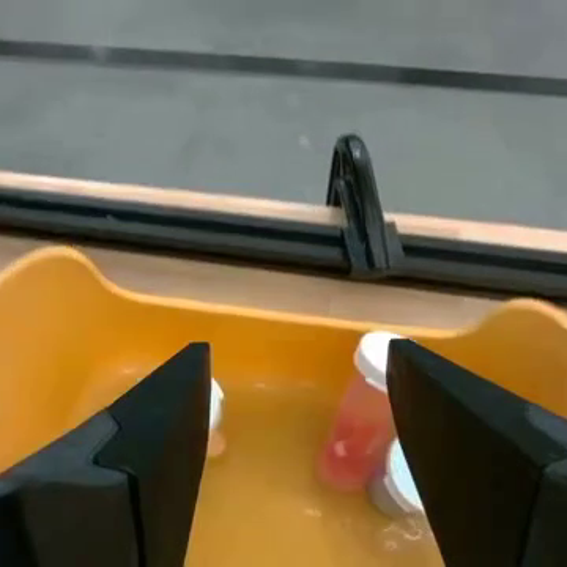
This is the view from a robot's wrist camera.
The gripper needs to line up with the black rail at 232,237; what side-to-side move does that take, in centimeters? Left 2.6 cm.
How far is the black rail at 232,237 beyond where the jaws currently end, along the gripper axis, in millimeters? 149 mm.
